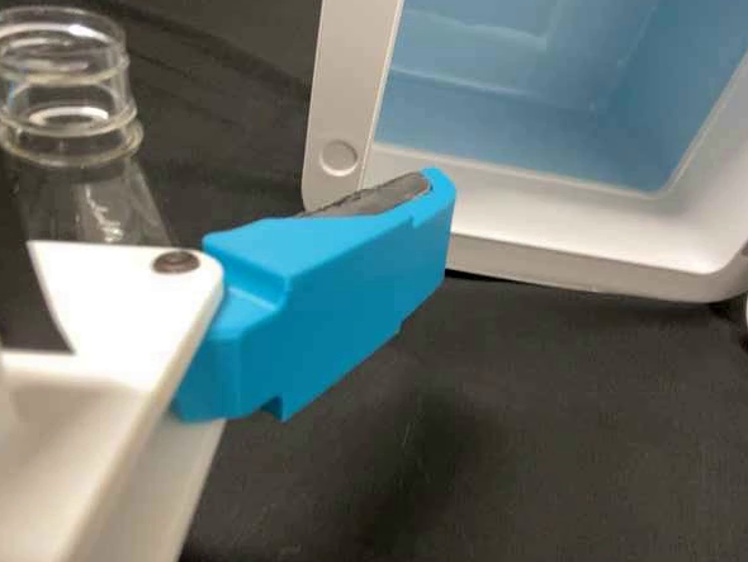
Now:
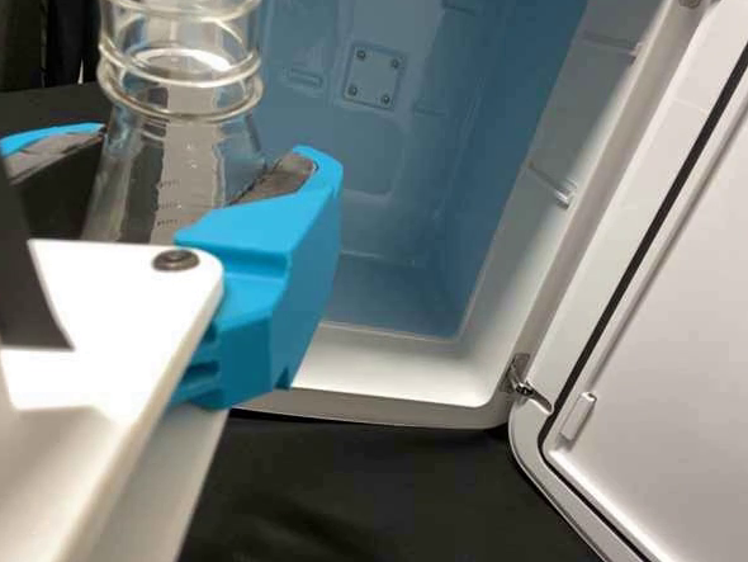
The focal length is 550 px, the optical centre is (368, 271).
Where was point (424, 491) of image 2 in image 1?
[638, 369]
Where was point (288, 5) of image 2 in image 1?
out of view
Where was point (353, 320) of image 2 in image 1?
[525, 166]
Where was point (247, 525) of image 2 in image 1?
[431, 386]
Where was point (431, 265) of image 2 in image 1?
[615, 108]
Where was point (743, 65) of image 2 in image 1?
out of view
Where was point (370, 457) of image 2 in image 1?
[564, 324]
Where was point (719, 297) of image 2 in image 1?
out of view
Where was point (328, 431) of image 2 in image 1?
[508, 291]
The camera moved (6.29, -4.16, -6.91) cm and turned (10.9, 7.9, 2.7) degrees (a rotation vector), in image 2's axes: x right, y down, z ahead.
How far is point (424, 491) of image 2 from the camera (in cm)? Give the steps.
Same point in image 1: (638, 369)
Lens distortion: small
Without the rotation = (638, 369) rotated by (-10.9, -7.9, -2.7) degrees = (567, 462)
Shift in x = 567 − 424 = 143 px
Pixels from centre = 567 − 368 = 199 px
Depth = (focal length × move right − pixels from centre × move ahead) ÷ shift = (550 × 6.29 − 199 × (-6.91)) ÷ 143 = (3459.5 − (-1375.09)) ÷ 143 = 4834.59 ÷ 143 = 33.8 cm
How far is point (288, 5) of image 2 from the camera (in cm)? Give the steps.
Same point in image 1: out of view, so can't triangulate
Depth ≈ 44.1 cm
